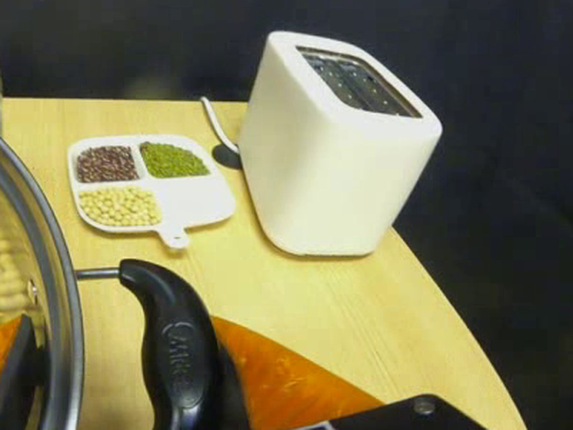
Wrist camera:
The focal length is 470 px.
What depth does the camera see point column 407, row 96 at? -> Approximately 41.7 cm.
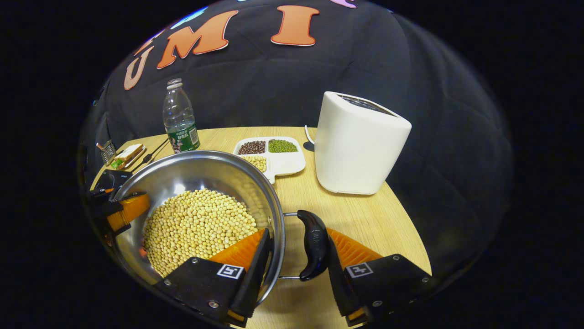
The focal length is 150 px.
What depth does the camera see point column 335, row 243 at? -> Approximately 10.3 cm.
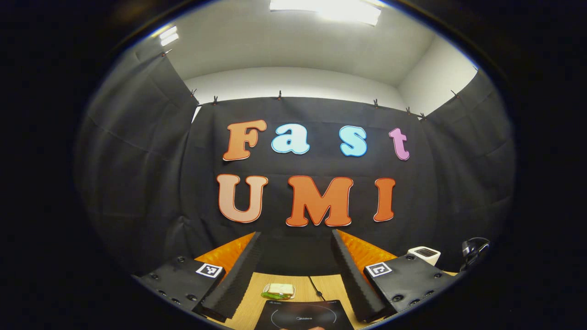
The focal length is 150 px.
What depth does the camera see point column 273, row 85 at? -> Approximately 227.7 cm.
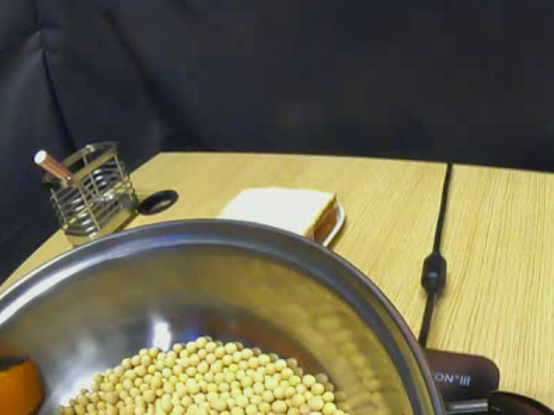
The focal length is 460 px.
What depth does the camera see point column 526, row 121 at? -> Approximately 49.2 cm.
